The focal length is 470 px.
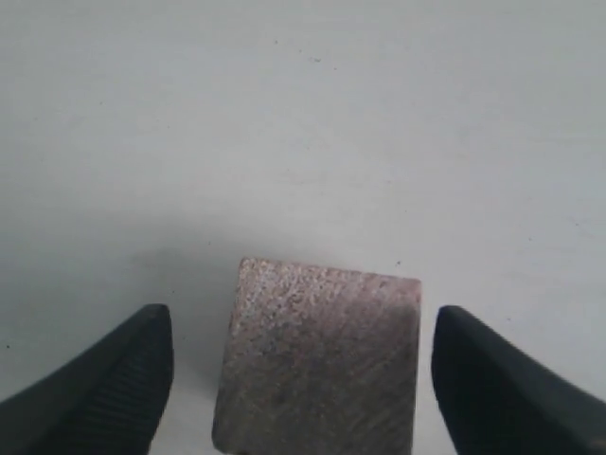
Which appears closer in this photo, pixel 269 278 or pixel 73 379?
pixel 73 379

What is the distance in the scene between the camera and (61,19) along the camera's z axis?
0.217m

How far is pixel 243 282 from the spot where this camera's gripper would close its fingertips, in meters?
0.019

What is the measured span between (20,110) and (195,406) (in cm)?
14.9

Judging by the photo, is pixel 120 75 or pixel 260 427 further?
pixel 120 75

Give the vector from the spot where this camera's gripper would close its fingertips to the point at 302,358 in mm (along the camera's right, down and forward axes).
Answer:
(1, 4, -8)

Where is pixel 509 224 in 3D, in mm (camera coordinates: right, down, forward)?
(73, 5, 164)

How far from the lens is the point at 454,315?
0.109 metres

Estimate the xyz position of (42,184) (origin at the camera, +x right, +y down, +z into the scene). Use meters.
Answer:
(-0.108, -0.010, 0.197)

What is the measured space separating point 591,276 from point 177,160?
15.6cm

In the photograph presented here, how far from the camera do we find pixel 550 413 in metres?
0.072

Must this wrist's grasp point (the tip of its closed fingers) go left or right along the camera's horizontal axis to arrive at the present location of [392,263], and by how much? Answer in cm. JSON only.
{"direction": "right", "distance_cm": 3.3}

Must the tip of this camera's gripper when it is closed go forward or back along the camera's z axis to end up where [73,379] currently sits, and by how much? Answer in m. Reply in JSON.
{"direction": "back", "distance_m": 0.039}

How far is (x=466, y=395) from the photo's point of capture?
3.95 inches

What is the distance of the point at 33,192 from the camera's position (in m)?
0.196

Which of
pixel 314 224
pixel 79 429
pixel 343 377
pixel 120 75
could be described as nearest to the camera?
pixel 79 429

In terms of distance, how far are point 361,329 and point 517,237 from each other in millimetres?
81

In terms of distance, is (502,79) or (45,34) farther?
(45,34)

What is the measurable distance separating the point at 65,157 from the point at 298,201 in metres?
0.102

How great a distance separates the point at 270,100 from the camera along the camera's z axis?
7.49 inches

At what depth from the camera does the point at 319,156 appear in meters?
0.181

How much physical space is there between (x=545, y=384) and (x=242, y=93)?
0.497 ft

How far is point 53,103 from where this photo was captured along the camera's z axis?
0.206 meters

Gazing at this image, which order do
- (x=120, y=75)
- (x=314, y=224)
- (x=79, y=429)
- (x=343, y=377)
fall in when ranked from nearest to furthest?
(x=79, y=429)
(x=343, y=377)
(x=314, y=224)
(x=120, y=75)

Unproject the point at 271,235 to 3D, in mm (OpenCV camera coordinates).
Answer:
(-12, 10, 176)

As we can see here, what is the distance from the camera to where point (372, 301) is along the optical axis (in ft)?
0.371

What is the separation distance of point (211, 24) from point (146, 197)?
0.081 m
